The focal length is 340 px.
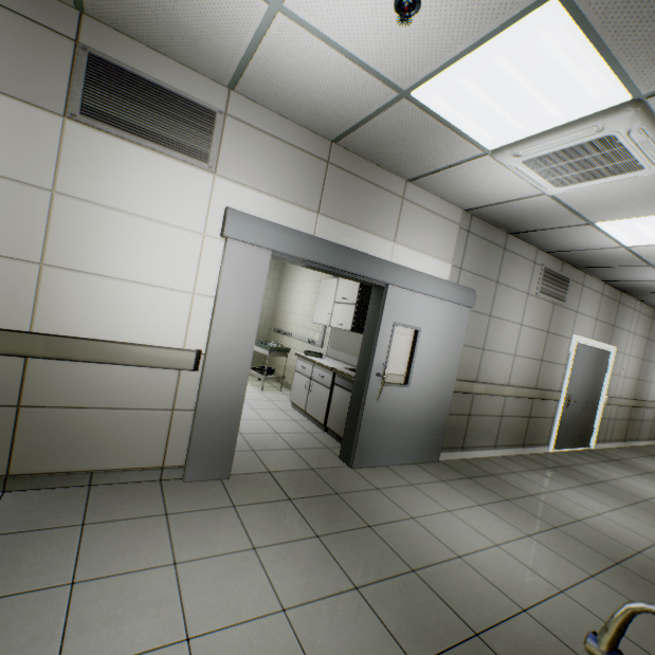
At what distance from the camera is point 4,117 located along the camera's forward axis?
2130 mm

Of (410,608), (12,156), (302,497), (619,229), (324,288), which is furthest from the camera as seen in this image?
(324,288)

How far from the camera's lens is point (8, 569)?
1.74 meters

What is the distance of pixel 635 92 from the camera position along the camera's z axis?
6.86 ft

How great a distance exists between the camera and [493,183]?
3.50m

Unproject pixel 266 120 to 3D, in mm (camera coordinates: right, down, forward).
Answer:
(-537, -1801, 2962)

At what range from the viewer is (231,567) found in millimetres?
2054

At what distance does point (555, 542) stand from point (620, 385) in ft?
20.7

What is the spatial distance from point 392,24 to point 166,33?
4.97ft

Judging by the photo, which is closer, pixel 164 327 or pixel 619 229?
pixel 164 327

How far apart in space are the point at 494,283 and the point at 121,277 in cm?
457

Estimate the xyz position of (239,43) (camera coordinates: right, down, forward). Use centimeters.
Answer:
(-58, -188, 226)

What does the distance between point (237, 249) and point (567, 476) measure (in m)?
5.63

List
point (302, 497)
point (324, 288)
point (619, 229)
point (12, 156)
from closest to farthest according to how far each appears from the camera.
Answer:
point (12, 156) < point (302, 497) < point (619, 229) < point (324, 288)

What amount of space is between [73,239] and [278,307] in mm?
6038

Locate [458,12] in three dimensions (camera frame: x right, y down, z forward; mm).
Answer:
(674, -1622, 1777)

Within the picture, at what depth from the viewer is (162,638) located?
1551 mm

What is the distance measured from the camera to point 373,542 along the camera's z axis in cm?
258

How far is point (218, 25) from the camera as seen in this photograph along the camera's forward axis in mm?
2145

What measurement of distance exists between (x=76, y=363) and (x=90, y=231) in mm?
968

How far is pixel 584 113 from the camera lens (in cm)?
232

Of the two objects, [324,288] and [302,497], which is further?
[324,288]
